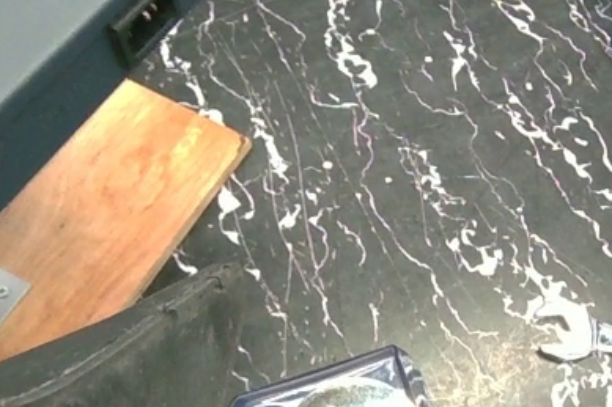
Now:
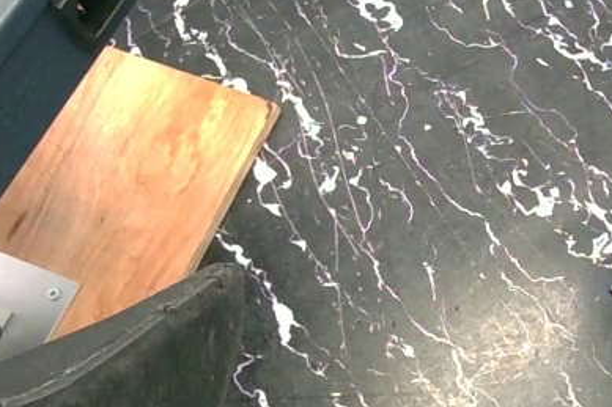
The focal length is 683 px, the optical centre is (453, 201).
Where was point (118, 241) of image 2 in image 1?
[76, 248]
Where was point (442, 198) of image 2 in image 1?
[394, 247]
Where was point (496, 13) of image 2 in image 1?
[463, 85]
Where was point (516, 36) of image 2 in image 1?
[479, 108]
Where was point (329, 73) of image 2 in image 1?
[302, 117]
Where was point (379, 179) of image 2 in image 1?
[337, 222]
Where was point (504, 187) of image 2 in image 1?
[452, 244]
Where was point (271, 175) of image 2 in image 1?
[234, 204]
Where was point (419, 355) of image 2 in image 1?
hidden
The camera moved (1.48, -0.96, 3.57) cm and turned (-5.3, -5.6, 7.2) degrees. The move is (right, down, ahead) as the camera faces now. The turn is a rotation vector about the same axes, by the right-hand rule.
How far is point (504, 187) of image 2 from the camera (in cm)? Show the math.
Same point in image 1: (452, 244)
Lens distortion: small
With the camera's turn undone = (452, 244) rotated by (5.3, 5.6, -7.2) degrees = (520, 177)
Shift in x = 520 − 504 = 16 px
Pixels from centre = 520 − 453 = 67 px
Depth = (focal length × move right − pixels from centre × move ahead) / shift = (683 × 1.48 − 67 × 3.57) / 16 = (1010.84 − 239.19) / 16 = 771.65 / 16 = 48.2 cm
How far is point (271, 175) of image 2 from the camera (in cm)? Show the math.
Same point in image 1: (234, 204)
Lens distortion: small
With the camera's turn undone = (234, 204) rotated by (5.3, 5.6, -7.2) degrees = (303, 164)
Shift in x = 303 − 271 = 32 px
Pixels from centre = 303 − 453 = -150 px
Depth = (focal length × move right − pixels from centre × move ahead) / shift = (683 × 1.48 − (-150) × 3.57) / 32 = (1010.84 − (-535.5)) / 32 = 1546.34 / 32 = 48.3 cm
